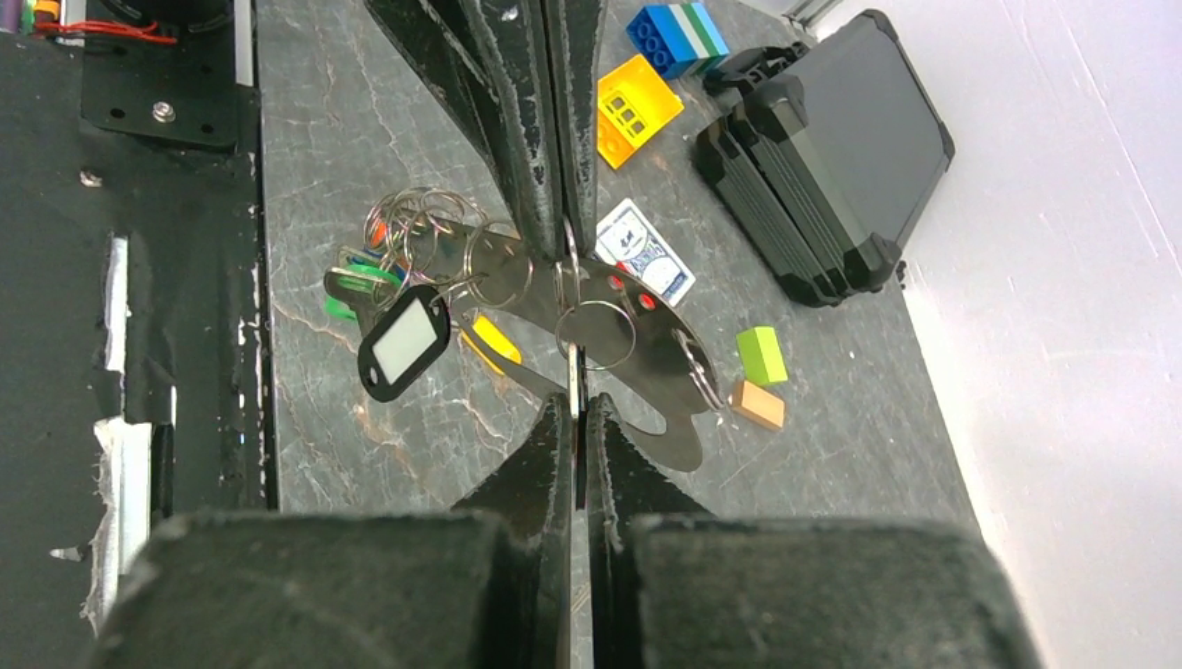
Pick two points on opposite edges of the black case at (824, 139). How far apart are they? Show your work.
Real size ≈ 19.7 cm
Opposite edges: (779, 74), (901, 249)
Apparent size = √((901 - 779)² + (249 - 74)²) = 213 px
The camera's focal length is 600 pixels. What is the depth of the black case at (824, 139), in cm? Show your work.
Depth = focal length × real size / apparent size = 600 × 19.7 / 213 = 55.5 cm
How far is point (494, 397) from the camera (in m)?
0.40
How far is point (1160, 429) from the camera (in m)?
0.57
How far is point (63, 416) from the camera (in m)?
0.27
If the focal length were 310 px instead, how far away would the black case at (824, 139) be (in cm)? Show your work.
Depth = focal length × real size / apparent size = 310 × 19.7 / 213 = 28.7 cm
